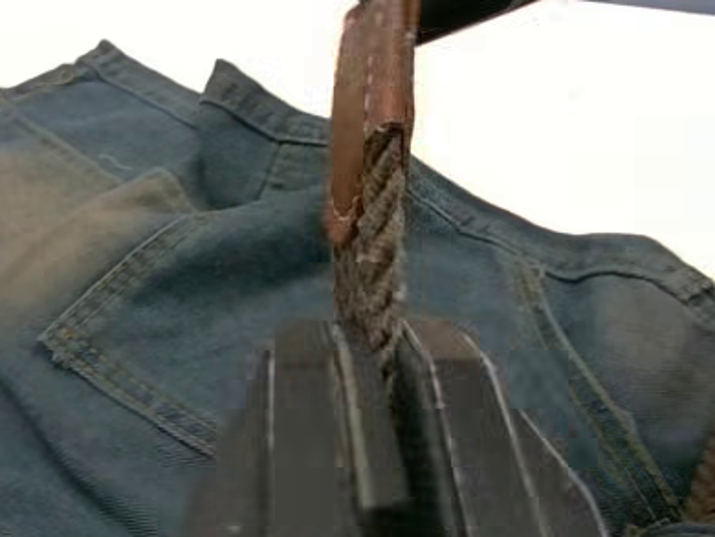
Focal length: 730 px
range delta the point at 600,347 minus the point at 398,169 (centimeters): 15.0
camera proximity the point at 677,517 vs the point at 35,145: point at 677,517
estimated depth of the point at 112,475 (centimeters): 21.1
the point at 74,405 distance from lens (centimeters): 23.1
